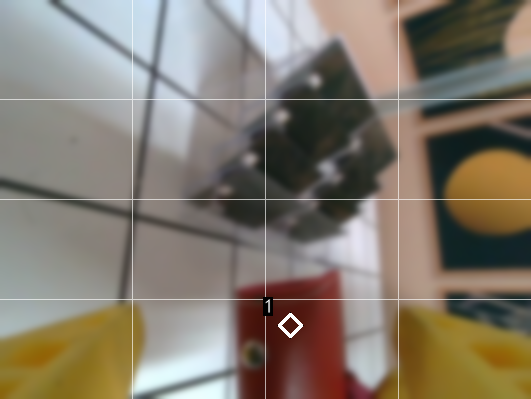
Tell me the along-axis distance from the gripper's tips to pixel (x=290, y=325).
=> 1.1 cm
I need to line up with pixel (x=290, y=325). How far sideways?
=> right by 0.8 cm
